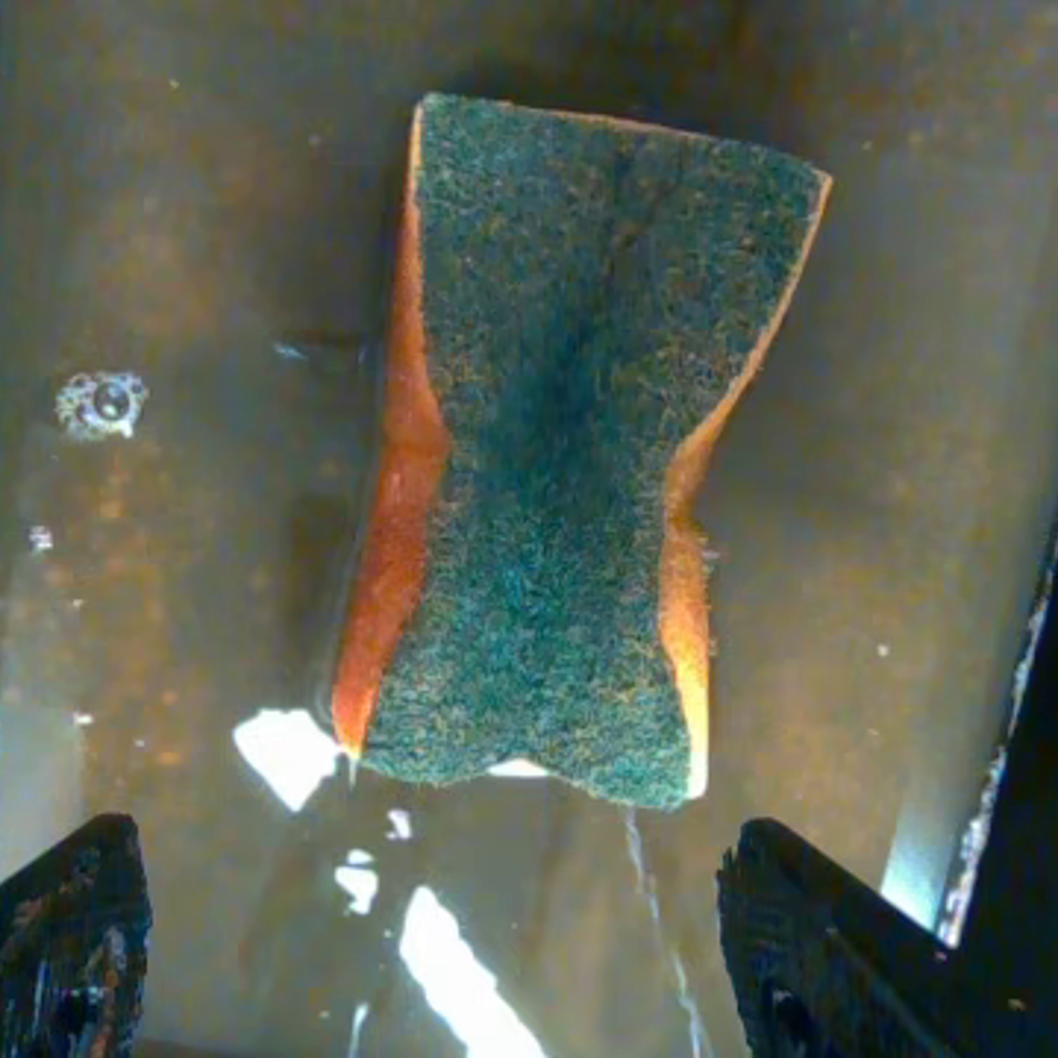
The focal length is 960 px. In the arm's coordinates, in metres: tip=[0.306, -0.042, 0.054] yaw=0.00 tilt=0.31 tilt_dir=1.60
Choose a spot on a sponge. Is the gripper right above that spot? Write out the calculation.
Sponge: pixel (606, 236)
Going straight down, the gripper lands at: (429, 770)
Gap right in the image ≈ 0.021 m
Gap up in the image ≈ 0.066 m
Image right, in the arm's axes = (cos(yaw), sin(yaw)) = (cos(0.00), sin(0.00)) = (1.000, 0.000)
Image up, in the arm's axes = (-sin(yaw), cos(yaw)) = (0.000, 1.000)
Move = gap right × image right + gap up × image up = 0.021 × (1.000, 0.000) + 0.066 × (0.000, 1.000) = (0.021, 0.066) m
New position = tip + move = (0.306, -0.042) + (0.021, 0.066) = (0.327, 0.024) m
Length of the move = √(0.021² + 0.066²) = 0.069 m
Lined up (within 0.02 m)? 0.069 ≥ 0.02, so no
